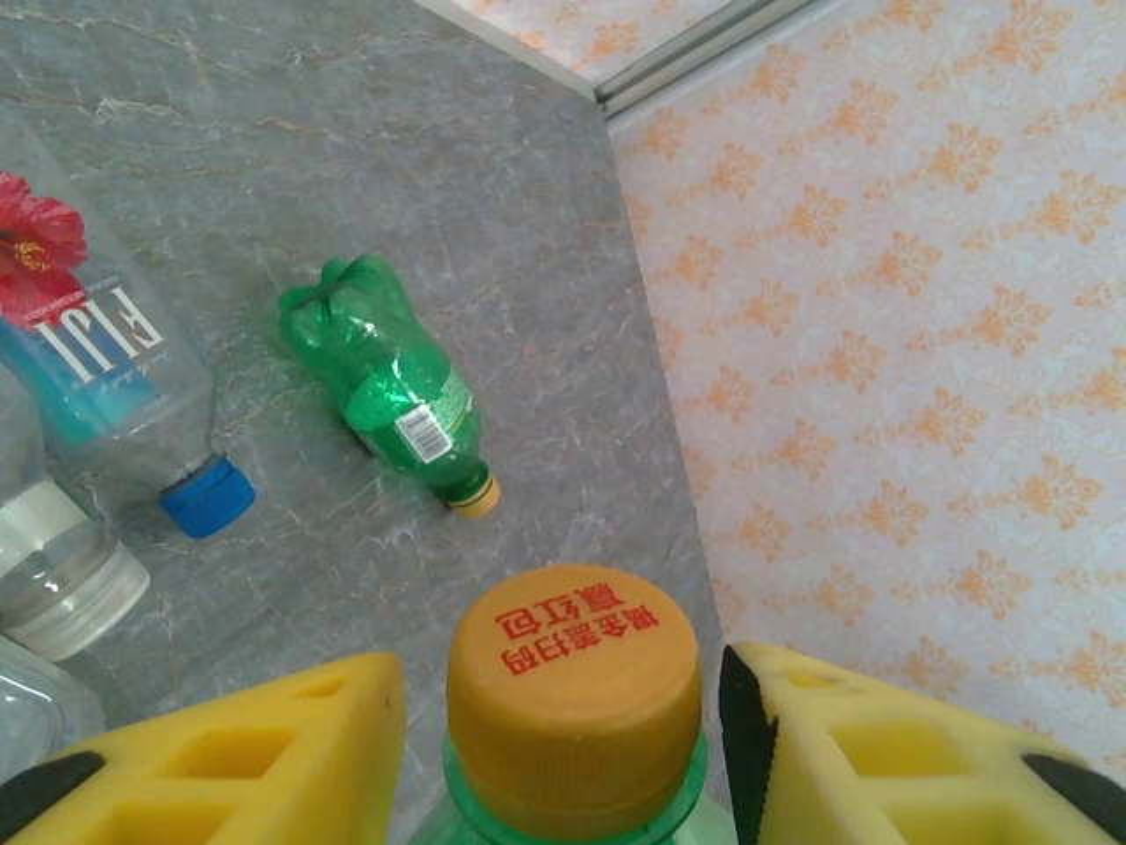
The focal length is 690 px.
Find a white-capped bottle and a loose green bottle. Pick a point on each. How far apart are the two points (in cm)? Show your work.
White-capped bottle: at (53, 573), depth ~ 22.0 cm
Loose green bottle: at (387, 379), depth ~ 32.8 cm
Difference in the image plane ~ 10.7 cm
Depth difference = 32.8 - 22.0 = 10.8 cm
Total distance = sqrt(difference in the image plane**2 + depth difference**2) = sqrt(10.7**2 + 10.8**2) = 15.2 cm
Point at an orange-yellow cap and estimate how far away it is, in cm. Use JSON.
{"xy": [574, 696], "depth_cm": 8.3}
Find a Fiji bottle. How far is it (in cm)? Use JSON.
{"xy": [88, 370], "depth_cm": 23.0}
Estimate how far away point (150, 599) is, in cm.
27.8
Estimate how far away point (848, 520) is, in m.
0.641
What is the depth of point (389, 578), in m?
0.370
